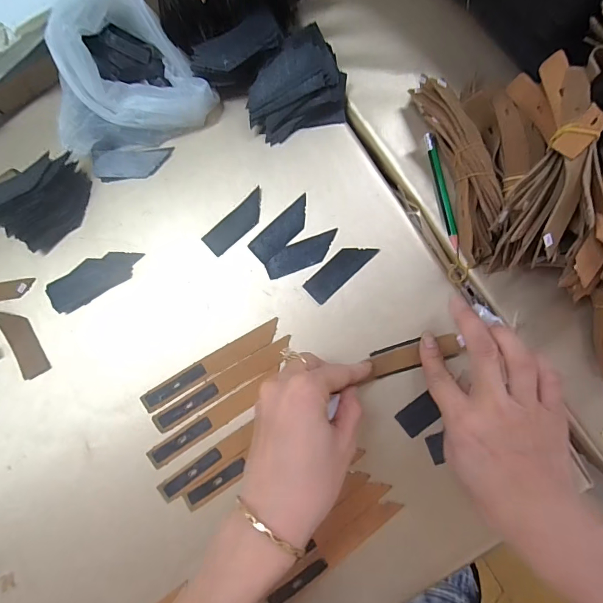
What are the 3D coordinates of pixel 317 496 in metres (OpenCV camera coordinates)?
(0.009, 0.109, 0.220)

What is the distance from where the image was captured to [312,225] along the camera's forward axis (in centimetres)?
33.2

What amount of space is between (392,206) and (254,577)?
27.7 cm

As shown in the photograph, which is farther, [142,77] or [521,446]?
[142,77]

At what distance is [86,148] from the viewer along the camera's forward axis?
1.085ft

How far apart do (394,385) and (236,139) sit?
0.816 ft

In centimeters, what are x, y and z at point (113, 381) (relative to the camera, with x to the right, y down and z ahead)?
(-15.5, 6.6, 32.6)

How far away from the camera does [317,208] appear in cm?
33.4

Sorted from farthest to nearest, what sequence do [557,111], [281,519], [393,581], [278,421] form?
[393,581] → [557,111] → [278,421] → [281,519]

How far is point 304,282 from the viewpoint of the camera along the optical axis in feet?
1.08

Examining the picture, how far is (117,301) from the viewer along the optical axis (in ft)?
1.09

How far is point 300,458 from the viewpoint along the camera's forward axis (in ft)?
0.73

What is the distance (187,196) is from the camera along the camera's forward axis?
1.115 ft

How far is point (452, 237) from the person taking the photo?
0.32m

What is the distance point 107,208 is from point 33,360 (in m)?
0.14

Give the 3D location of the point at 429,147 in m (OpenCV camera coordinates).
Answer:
(0.106, -0.127, 0.325)

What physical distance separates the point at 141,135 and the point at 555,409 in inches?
14.70

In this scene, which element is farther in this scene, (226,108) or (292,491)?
(226,108)

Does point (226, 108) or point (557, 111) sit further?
point (226, 108)

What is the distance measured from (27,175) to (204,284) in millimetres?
169

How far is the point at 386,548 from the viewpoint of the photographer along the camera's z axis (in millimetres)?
303

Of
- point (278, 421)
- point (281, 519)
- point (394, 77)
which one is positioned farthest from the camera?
point (394, 77)

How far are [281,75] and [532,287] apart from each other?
0.26 meters
